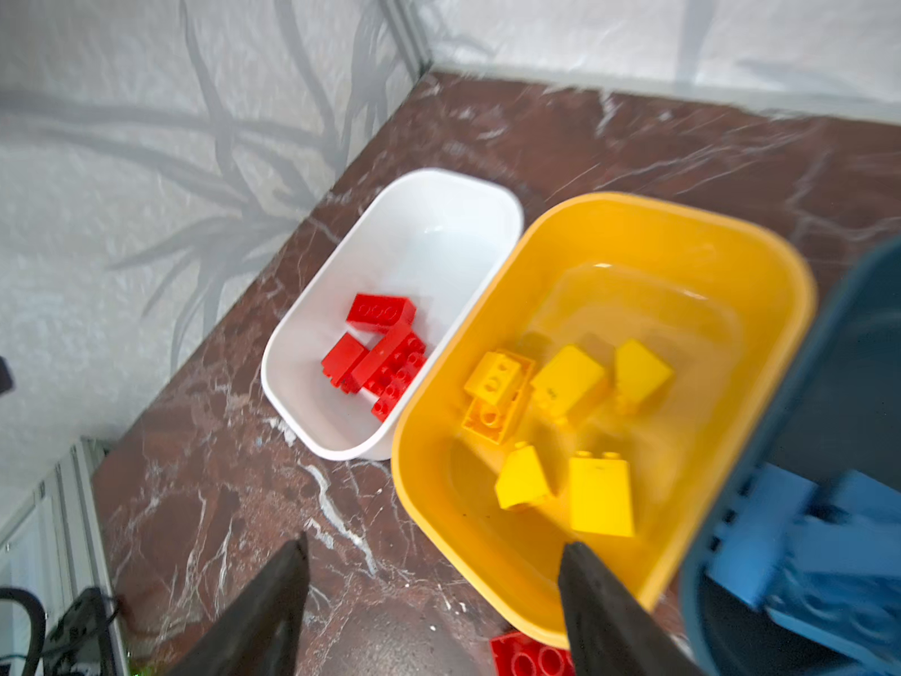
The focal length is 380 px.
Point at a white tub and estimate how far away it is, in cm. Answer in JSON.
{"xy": [433, 238], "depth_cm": 40.9}
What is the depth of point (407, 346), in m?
0.34
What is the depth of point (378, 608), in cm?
28.0
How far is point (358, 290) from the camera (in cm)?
39.9
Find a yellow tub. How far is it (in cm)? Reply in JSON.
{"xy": [620, 266], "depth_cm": 30.2}
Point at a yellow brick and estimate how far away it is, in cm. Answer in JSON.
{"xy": [602, 510], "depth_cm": 21.8}
